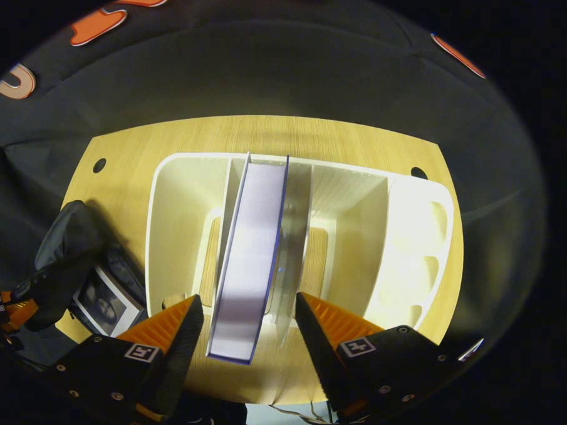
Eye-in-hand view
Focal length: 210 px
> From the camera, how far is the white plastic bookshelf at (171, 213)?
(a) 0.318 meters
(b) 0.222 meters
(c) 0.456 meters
(b)
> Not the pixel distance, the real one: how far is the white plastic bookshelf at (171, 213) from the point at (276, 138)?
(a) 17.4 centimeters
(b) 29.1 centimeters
(b)
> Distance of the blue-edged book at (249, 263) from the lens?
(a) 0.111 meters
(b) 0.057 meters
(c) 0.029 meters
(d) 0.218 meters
(a)
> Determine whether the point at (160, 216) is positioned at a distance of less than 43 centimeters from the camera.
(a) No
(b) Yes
(b)
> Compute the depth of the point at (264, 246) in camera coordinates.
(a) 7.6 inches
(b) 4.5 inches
(b)
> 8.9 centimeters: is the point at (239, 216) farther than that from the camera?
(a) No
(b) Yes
(b)
